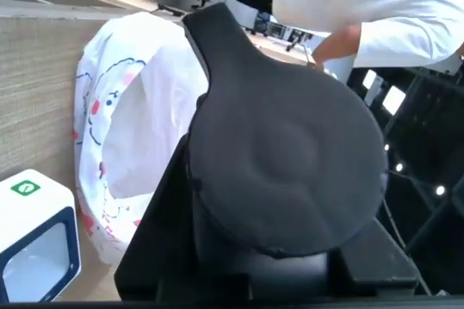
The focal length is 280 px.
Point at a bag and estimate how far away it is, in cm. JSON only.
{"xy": [163, 72], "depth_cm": 38.9}
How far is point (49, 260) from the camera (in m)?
0.25
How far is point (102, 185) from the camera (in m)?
0.33
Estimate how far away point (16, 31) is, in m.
0.21
